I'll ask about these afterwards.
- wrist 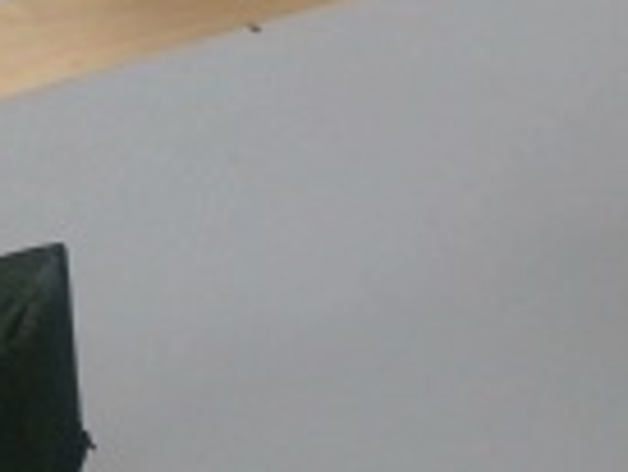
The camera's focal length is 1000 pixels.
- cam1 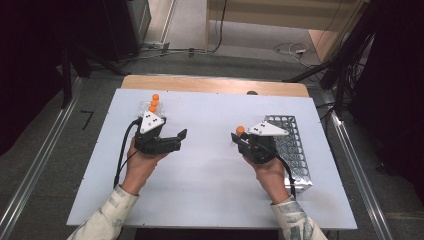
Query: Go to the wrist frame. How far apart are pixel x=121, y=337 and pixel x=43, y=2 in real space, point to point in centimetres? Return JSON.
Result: {"estimate_cm": 22.5}
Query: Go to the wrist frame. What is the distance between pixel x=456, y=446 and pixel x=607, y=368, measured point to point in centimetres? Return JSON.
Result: {"estimate_cm": 5.4}
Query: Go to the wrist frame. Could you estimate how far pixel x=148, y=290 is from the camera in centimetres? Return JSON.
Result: {"estimate_cm": 29.6}
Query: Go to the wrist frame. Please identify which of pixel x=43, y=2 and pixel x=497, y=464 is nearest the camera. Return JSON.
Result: {"estimate": "pixel x=497, y=464"}
